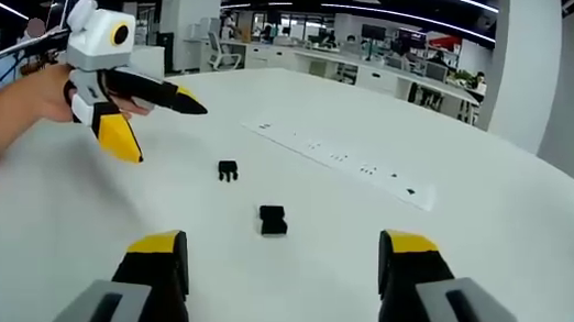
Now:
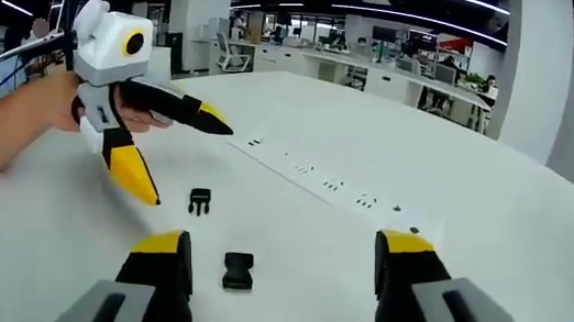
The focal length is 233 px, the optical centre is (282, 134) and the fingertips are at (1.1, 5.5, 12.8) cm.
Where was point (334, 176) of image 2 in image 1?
[339, 150]
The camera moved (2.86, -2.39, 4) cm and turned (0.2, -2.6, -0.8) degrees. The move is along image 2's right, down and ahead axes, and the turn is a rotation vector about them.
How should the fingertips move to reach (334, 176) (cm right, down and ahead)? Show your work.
Match in image 1: (339, 150)
Lens distortion: small
Corrected for the turn = (339, 150) rotated by (-0.2, 2.6, 0.8) degrees = (350, 152)
Shift in y = 152 - 176 = -24 px
Pixels from centre = 152 - 134 = 18 px
Depth = (focal length * move down - pixels from centre * move ahead) / shift = (233 * (-2.39) - 18 * 4) / (-24) = (-556.87 - 72) / (-24) = -628.87 / (-24) = 26.2 cm
Right of the camera: about 6.0 cm
Down from the camera: about 4.9 cm
Offset = (right, down, depth) - fingertips = (6.0, 4.9, 26.2) - (1.1, 5.5, 12.8) = (4.9, -0.6, 13.4) cm
Between the fingers? no
